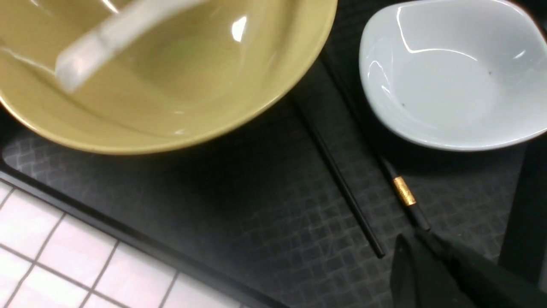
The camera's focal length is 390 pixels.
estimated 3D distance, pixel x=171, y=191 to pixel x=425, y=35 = 9 in.
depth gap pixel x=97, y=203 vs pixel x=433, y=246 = 7 in.
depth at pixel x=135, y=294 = 10 in.
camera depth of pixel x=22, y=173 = 11 in.
